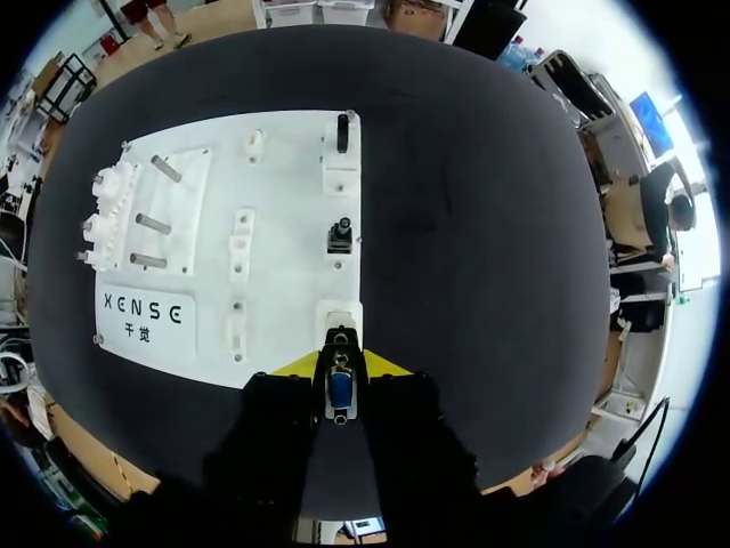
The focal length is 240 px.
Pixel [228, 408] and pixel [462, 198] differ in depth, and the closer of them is pixel [228, 408].
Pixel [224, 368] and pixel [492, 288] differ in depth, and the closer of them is pixel [224, 368].
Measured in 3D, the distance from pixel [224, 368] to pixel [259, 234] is 11.4cm.
